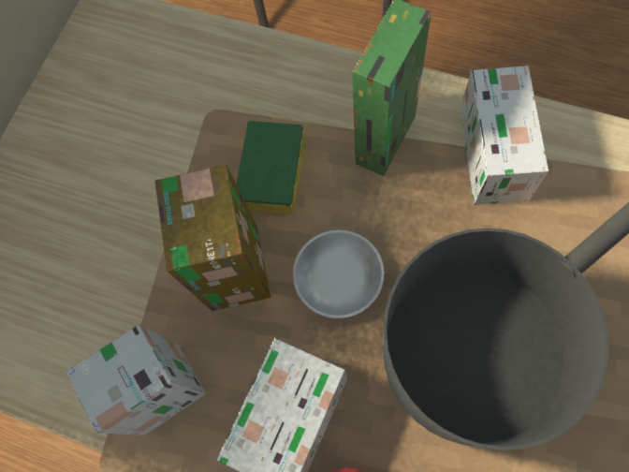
The sponge at (270, 166) lies at roughly 70.0 cm from the camera.
The scene depth at the pot at (508, 327) is 64.5 cm.
The Euclidean distance from the box at (388, 84) to the pot at (508, 327) measures 29.5 cm.
The estimated distance from pixel (306, 339) to the sponge at (270, 166) is 20.4 cm.
